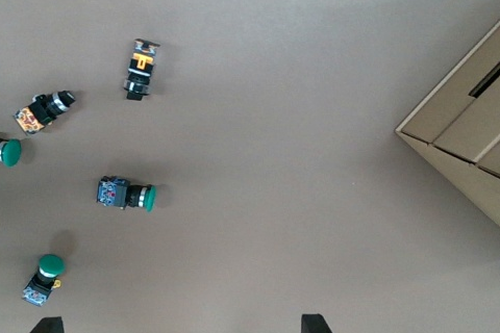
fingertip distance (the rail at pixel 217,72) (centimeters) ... no rail in this image
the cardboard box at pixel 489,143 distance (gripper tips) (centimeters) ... 38.8
